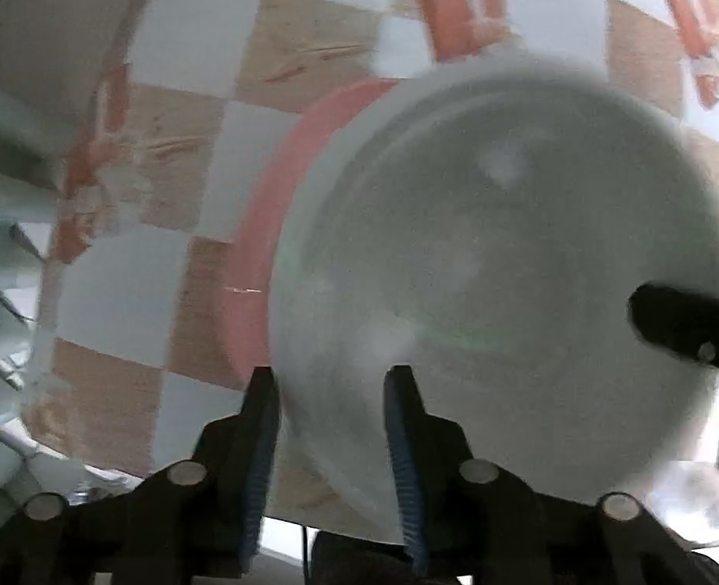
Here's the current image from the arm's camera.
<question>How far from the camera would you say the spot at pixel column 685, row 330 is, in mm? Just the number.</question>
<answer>115</answer>
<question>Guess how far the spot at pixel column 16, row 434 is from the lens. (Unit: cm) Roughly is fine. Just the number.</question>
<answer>72</answer>
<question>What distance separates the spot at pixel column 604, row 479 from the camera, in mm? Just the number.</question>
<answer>132</answer>
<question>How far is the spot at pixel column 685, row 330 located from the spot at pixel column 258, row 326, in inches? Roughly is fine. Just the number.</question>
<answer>6</answer>
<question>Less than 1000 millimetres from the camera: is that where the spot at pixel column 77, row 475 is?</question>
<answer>Yes.</answer>
